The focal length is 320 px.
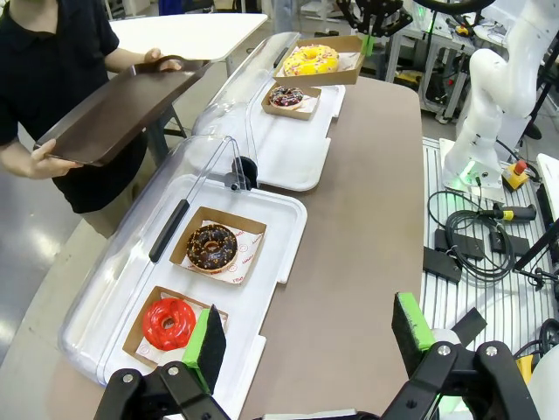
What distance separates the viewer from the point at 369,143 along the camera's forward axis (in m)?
0.768

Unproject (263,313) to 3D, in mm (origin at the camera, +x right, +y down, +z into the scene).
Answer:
(-25, 160, 498)

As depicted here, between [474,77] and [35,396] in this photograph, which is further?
[35,396]

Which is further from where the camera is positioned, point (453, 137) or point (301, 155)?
point (453, 137)

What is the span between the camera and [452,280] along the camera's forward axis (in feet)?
2.256

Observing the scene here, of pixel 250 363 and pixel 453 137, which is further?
pixel 453 137

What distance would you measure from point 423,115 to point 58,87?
8.219 ft

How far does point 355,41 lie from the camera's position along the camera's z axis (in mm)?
477

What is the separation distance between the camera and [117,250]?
1.300 ft

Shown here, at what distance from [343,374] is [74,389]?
1.533 ft

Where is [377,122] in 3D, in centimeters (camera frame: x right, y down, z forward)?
(27.3, -25.2, 82.0)

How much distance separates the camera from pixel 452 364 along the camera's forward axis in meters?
0.087

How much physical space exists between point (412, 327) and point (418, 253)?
0.520m

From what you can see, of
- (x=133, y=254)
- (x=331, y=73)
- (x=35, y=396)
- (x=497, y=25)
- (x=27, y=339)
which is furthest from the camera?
(x=497, y=25)

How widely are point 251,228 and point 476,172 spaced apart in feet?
2.319

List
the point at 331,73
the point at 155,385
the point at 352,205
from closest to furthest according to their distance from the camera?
the point at 155,385
the point at 331,73
the point at 352,205

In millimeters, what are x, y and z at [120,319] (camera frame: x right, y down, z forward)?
(-192, 128, 340)

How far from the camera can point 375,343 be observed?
0.481 metres

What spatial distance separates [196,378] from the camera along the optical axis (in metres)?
0.106

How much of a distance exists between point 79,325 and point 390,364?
468 millimetres

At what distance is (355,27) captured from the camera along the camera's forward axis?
0.437 metres

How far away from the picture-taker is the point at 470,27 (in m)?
1.666

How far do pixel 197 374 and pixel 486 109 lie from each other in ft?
3.012
